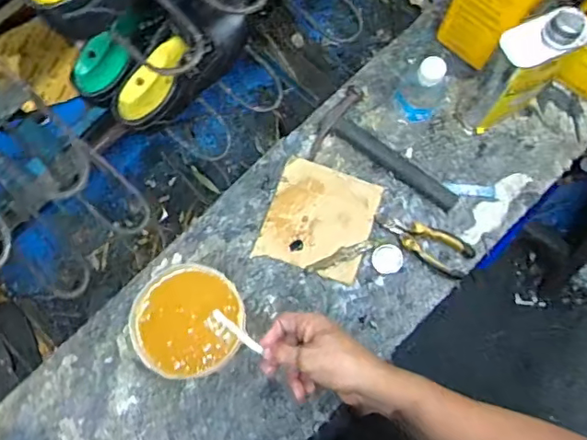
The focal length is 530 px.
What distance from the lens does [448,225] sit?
2.605 feet

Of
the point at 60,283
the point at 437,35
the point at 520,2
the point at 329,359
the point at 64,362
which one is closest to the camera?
the point at 329,359

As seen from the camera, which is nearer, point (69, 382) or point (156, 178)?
point (69, 382)

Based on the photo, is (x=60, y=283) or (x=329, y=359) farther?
(x=60, y=283)

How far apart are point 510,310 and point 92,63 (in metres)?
1.231

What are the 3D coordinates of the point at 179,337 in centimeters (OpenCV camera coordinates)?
(-15.6, 16.0, 71.2)

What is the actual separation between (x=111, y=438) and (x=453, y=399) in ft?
1.568

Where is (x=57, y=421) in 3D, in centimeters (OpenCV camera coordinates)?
(-33.5, 28.6, 73.3)

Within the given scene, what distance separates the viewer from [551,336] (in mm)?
1467

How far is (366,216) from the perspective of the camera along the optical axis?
0.786 m

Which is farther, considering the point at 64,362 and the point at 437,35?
the point at 437,35

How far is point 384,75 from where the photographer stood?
33.34 inches

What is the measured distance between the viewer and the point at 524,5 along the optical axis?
2.265 ft

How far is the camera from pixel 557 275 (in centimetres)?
137.8

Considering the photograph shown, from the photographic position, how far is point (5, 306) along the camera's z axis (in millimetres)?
1186

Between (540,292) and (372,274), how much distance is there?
842 millimetres

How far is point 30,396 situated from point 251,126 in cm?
94.4

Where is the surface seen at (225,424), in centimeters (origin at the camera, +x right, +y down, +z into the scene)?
(-9.5, 28.5, 73.2)

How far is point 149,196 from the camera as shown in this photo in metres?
1.455

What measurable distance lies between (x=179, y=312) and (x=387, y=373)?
1.009 ft

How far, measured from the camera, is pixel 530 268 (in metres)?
1.391

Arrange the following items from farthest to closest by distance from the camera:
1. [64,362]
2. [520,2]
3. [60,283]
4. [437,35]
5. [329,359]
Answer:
[60,283]
[437,35]
[64,362]
[520,2]
[329,359]

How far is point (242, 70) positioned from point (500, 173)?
96.0 cm
